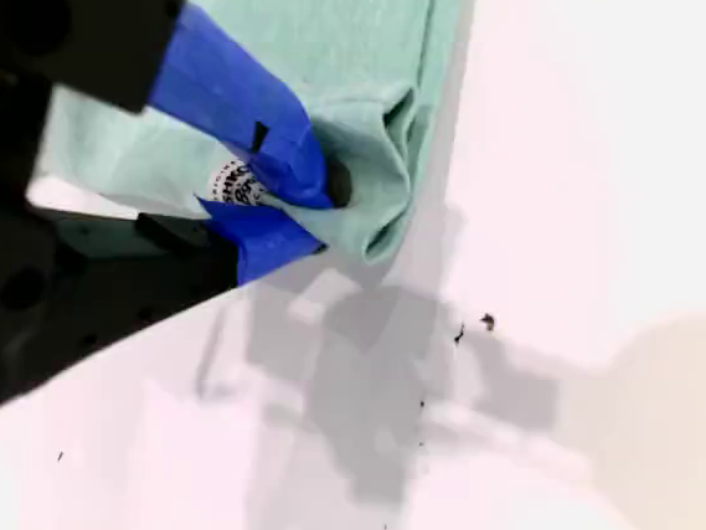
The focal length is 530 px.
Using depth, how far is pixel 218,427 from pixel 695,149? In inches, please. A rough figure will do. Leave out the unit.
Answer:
6
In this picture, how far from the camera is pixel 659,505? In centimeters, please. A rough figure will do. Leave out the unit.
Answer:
10
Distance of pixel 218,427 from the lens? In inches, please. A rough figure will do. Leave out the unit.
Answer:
7
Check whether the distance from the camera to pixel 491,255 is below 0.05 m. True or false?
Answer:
false
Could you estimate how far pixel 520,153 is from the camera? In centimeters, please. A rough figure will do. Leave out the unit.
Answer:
11
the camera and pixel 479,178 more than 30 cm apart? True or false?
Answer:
false
